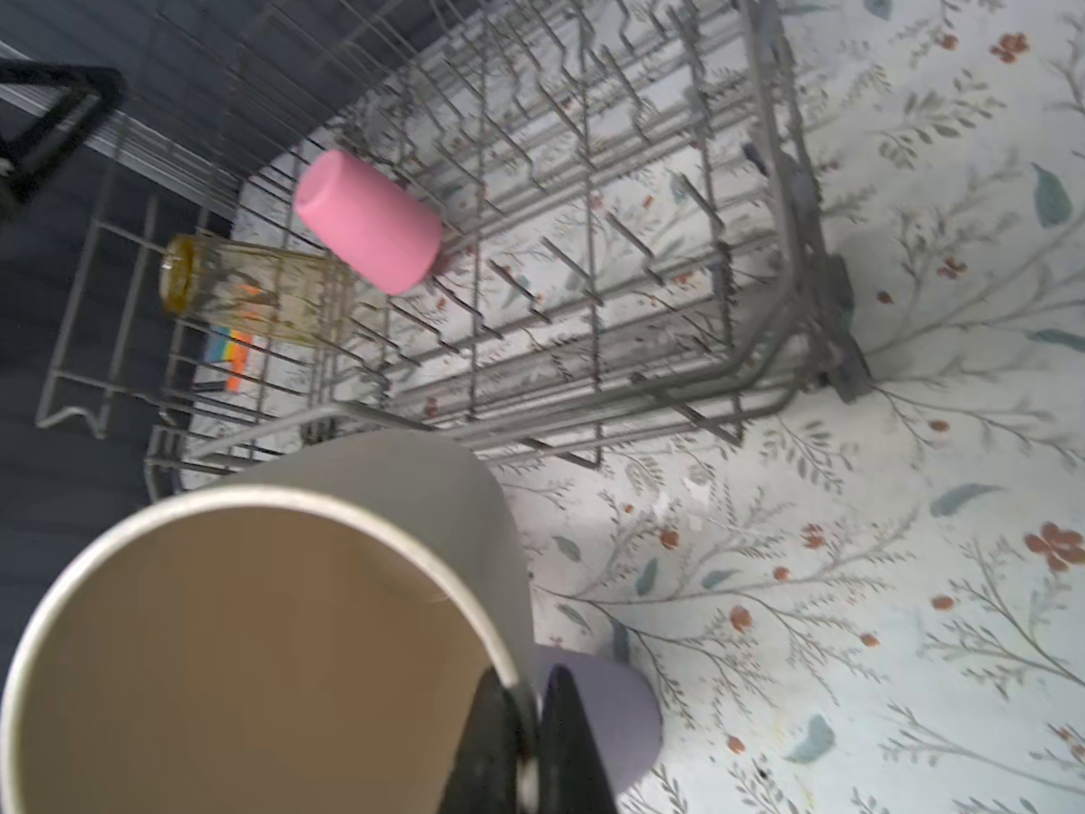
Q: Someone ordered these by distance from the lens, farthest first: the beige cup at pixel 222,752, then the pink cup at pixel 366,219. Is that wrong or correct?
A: Wrong.
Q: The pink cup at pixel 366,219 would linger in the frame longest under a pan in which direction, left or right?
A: Left.
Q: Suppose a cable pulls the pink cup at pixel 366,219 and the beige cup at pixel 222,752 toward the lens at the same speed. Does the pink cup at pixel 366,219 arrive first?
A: No.
